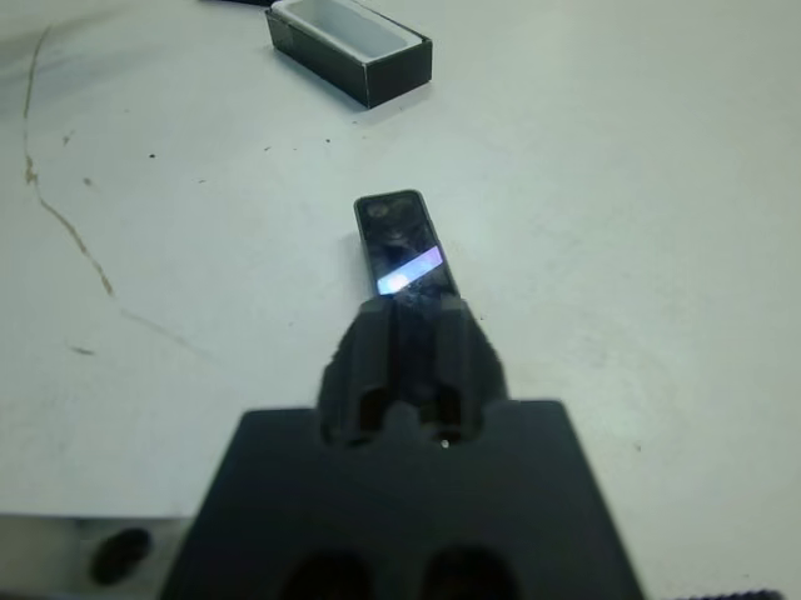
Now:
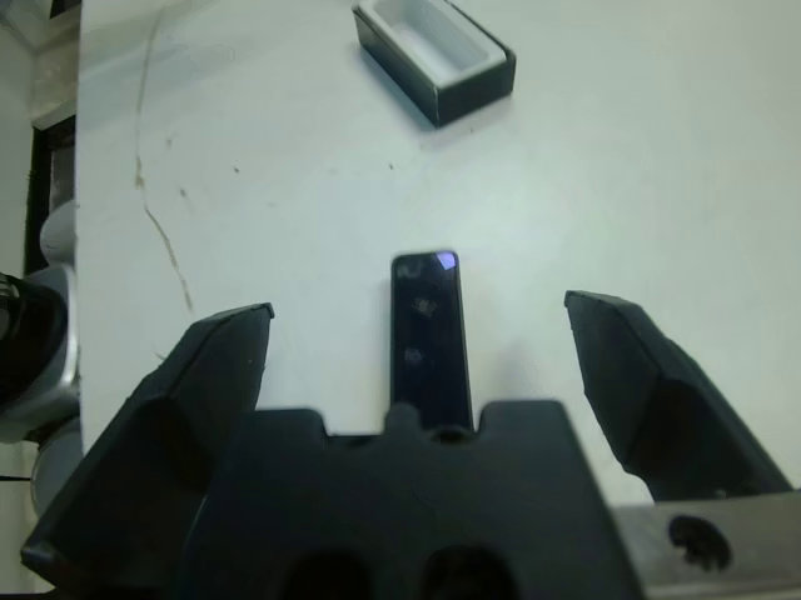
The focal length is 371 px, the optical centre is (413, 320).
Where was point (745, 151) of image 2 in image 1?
[632, 112]
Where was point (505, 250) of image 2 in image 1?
[456, 200]
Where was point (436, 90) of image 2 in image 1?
[364, 66]
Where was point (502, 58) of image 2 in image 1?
[420, 43]
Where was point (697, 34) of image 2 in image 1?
[572, 34]
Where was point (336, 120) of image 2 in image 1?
[260, 107]
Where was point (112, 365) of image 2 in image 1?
[10, 371]
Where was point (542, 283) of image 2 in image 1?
[498, 222]
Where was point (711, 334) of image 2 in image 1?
[649, 243]
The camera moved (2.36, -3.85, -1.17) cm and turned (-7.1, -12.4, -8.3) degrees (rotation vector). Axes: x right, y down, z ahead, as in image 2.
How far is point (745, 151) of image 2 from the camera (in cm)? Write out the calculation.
Match in image 1: (632, 112)
Lens distortion: small
Without the rotation = (632, 112) rotated by (7.1, 12.4, 8.3) degrees = (829, 48)
Parallax in y = 48 - 151 = -103 px
Pixels from centre = 48 - 320 = -272 px
Depth = (focal length × move down - pixels from centre × move ahead) / parallax = (371 × (-3.85) - (-272) × (-1.17)) / (-103) = (-1428.35 - 318.24) / (-103) = -1746.59 / (-103) = 17.0 cm
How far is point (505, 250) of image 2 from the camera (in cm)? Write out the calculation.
Match in image 1: (456, 200)
Lens distortion: small
Without the rotation = (456, 200) rotated by (7.1, 12.4, 8.3) degrees = (568, 153)
Parallax in y = 153 - 250 = -97 px
Pixels from centre = 153 - 320 = -167 px
Depth = (focal length × move down - pixels from centre × move ahead) / parallax = (371 × (-3.85) - (-167) × (-1.17)) / (-97) = (-1428.35 - 195.39) / (-97) = -1623.74 / (-97) = 16.7 cm
